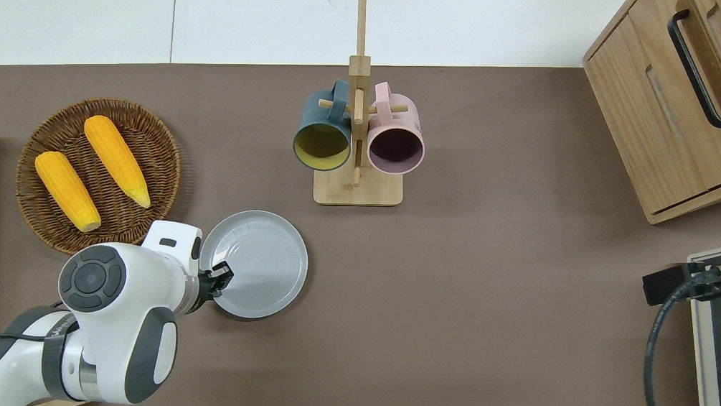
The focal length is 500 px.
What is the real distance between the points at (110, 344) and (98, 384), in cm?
4.8
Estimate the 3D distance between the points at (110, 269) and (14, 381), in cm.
15.7
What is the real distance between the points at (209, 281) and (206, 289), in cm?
1.6
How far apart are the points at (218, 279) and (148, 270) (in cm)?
26.7
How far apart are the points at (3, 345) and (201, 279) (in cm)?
24.1
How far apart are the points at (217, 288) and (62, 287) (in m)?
0.319
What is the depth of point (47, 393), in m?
0.540
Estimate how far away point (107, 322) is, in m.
0.507
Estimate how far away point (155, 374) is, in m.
0.548
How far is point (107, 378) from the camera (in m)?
0.521
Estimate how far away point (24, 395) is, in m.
0.529
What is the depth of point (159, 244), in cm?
65.3
